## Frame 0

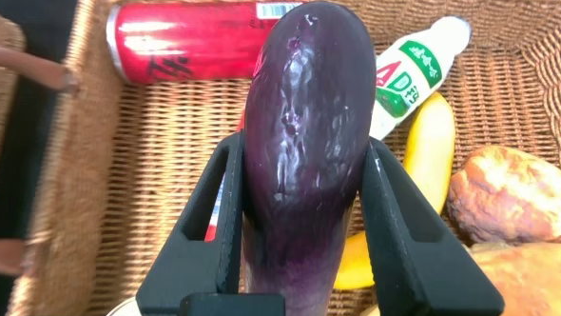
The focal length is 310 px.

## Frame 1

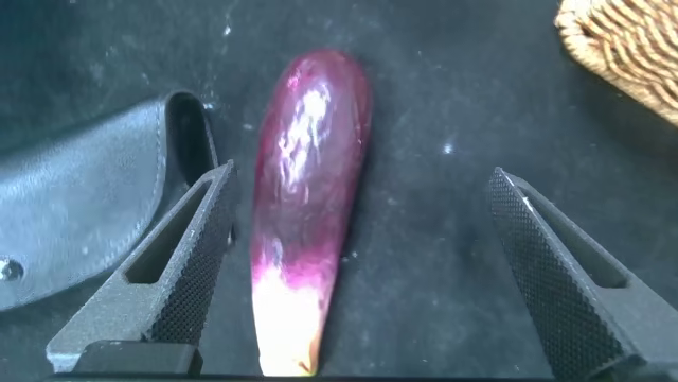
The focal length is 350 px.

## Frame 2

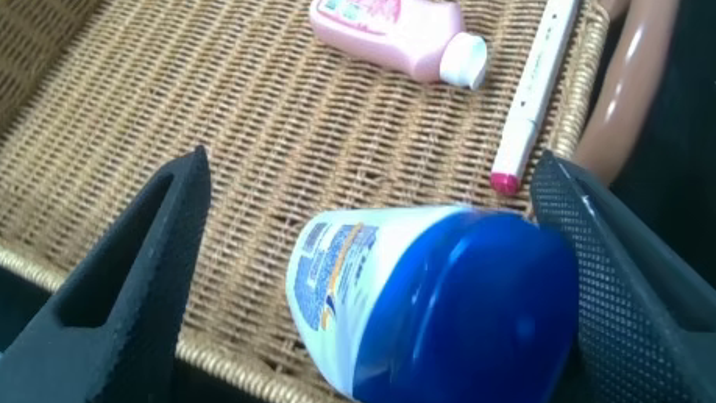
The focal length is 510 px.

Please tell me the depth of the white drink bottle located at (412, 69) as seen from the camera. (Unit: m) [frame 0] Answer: About 0.222 metres.
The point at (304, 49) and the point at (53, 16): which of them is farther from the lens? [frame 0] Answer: Looks like the point at (53, 16).
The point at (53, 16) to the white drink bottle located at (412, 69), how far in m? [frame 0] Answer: My estimate is 0.309 metres.
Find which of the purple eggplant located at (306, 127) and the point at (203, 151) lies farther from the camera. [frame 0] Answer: The farther one is the point at (203, 151).
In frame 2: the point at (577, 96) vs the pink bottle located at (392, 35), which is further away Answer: It's the pink bottle located at (392, 35).
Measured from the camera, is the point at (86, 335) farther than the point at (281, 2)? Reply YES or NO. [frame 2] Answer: NO
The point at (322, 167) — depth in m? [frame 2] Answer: Depth: 0.300 metres.
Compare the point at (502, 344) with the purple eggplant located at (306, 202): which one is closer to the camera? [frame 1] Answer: The purple eggplant located at (306, 202) is nearer the lens.
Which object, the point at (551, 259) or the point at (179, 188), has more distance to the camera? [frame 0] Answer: The point at (179, 188) is deeper.
